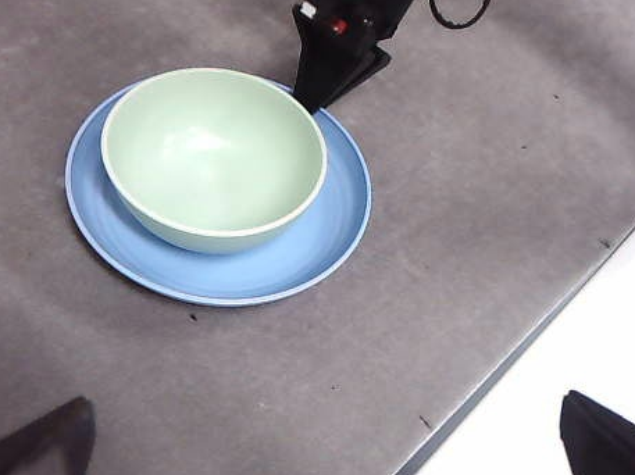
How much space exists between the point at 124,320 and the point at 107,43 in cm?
25.6

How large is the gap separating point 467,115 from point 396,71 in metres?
0.075

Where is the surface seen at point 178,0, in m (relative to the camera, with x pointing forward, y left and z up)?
(0.574, 0.123, 0.210)

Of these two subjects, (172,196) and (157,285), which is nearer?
(157,285)

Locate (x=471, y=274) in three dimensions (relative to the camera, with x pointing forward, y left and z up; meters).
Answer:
(0.454, -0.112, -0.027)

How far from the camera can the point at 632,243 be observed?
1.626 ft

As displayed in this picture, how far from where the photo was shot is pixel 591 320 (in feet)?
1.464

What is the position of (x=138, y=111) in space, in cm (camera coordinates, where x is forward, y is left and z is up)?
(43.1, 12.0, 8.4)

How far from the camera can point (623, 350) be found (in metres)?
0.436

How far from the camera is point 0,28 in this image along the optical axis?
20.28 inches

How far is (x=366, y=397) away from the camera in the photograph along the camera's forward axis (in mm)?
385

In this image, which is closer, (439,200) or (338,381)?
(338,381)

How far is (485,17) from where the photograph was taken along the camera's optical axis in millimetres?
638

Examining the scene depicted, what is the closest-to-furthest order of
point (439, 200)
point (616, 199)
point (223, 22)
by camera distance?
1. point (439, 200)
2. point (616, 199)
3. point (223, 22)

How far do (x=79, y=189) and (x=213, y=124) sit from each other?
4.16 inches

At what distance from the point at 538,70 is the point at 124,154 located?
39.9cm

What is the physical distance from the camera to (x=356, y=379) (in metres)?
0.391

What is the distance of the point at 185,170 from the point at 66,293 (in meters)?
0.122

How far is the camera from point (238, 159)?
46.7 cm

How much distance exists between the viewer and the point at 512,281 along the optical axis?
45.7 cm

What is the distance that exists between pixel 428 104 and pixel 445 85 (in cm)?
3.4

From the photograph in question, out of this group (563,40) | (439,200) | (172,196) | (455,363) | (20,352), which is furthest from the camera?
(563,40)

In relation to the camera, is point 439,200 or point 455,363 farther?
point 439,200
